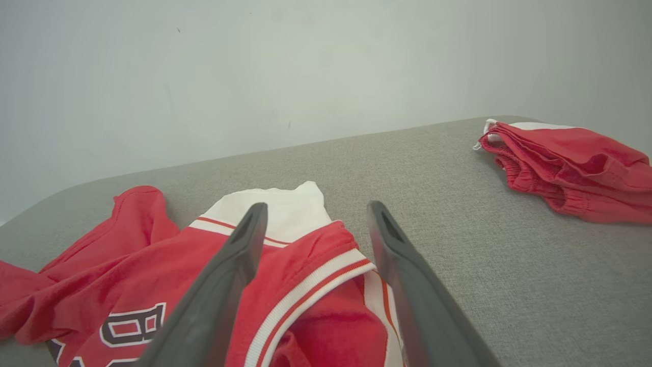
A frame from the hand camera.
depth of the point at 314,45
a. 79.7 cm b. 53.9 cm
b
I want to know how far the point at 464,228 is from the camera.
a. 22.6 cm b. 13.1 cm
a
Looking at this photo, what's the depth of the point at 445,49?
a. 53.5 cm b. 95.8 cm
a
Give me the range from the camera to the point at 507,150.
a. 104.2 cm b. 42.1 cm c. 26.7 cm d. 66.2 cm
c
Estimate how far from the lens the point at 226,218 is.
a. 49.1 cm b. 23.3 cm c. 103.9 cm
b
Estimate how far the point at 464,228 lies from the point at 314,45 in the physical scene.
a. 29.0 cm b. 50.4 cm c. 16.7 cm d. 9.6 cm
b
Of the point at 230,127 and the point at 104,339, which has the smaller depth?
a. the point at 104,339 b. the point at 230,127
a
